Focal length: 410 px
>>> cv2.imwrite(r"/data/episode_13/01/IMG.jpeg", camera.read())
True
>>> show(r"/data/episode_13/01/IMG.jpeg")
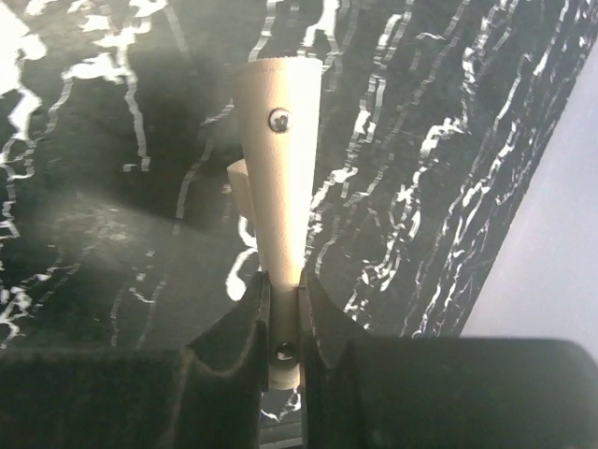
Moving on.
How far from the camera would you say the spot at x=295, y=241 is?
123 millimeters

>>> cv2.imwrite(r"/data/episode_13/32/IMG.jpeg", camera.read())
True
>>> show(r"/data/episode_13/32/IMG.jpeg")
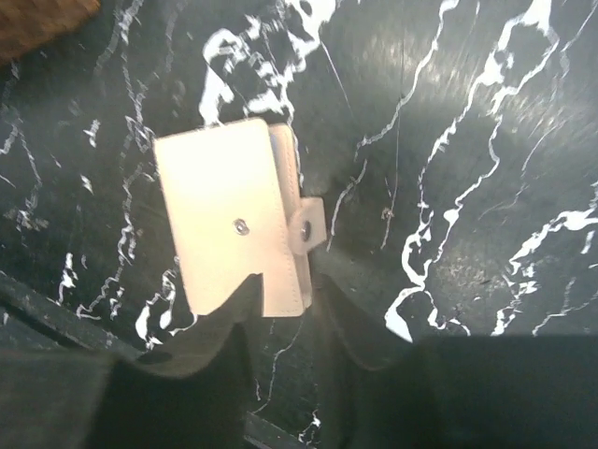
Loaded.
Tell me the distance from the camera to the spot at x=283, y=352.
252 millimeters

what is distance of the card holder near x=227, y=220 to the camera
215 millimeters

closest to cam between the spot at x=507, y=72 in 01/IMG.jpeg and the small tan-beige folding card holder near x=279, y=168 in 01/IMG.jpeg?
The small tan-beige folding card holder near x=279, y=168 in 01/IMG.jpeg

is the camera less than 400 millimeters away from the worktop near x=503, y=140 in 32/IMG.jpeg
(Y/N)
Y

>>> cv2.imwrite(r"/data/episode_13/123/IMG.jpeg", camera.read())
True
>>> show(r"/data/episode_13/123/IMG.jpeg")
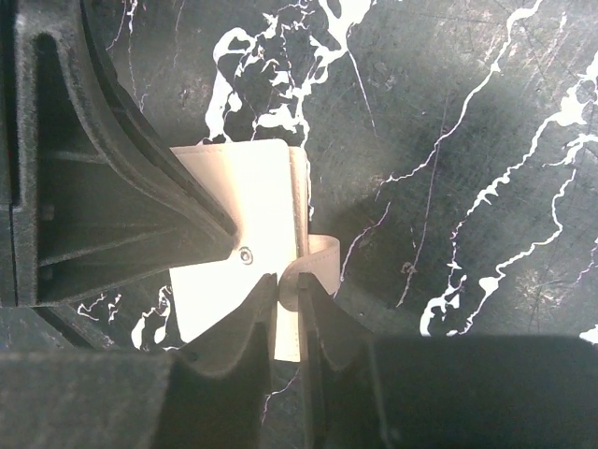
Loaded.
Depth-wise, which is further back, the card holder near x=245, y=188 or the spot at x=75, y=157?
The card holder near x=245, y=188

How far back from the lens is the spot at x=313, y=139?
177 millimeters

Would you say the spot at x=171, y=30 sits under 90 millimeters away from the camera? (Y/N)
N

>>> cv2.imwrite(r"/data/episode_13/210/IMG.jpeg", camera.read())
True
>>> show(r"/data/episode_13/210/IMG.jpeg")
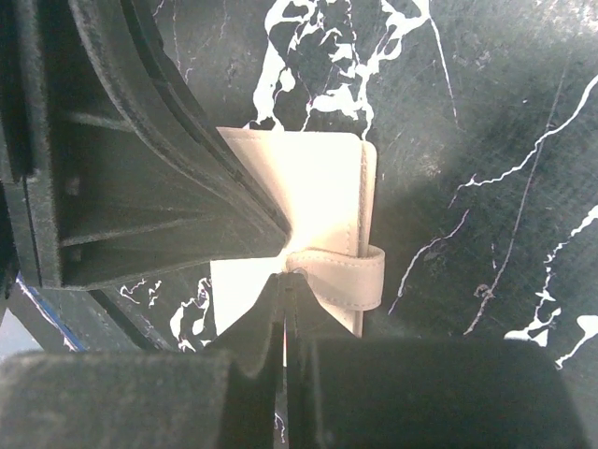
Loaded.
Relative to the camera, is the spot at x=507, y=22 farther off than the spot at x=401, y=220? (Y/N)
N

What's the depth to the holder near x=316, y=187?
153 millimeters

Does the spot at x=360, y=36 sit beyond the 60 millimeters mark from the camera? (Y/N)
Y

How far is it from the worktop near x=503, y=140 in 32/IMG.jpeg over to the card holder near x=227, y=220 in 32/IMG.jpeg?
142 millimeters

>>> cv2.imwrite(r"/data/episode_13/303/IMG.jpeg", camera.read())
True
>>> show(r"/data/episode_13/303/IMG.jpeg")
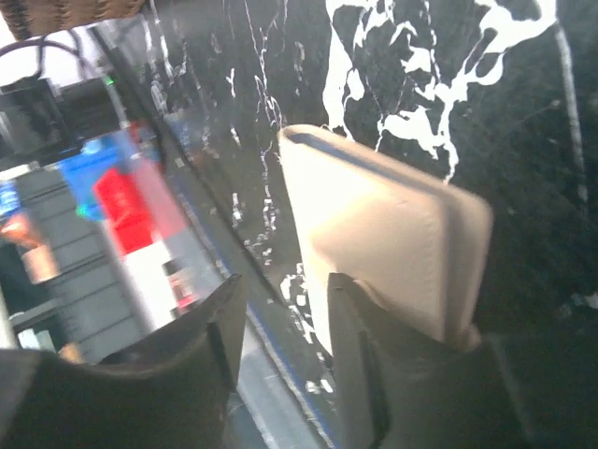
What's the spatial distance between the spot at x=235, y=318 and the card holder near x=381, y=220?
60 millimeters

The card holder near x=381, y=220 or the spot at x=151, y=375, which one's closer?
The spot at x=151, y=375

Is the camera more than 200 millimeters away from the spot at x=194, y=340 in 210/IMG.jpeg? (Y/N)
Y

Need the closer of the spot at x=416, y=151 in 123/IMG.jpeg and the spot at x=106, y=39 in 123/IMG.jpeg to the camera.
The spot at x=416, y=151 in 123/IMG.jpeg

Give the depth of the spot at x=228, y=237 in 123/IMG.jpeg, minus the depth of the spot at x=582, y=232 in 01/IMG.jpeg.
-313 millimeters

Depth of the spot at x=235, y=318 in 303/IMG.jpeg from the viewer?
136 millimeters

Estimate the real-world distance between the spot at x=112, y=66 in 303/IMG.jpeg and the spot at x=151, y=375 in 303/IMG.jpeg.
475 millimeters

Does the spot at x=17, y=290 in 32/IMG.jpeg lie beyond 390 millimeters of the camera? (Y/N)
N

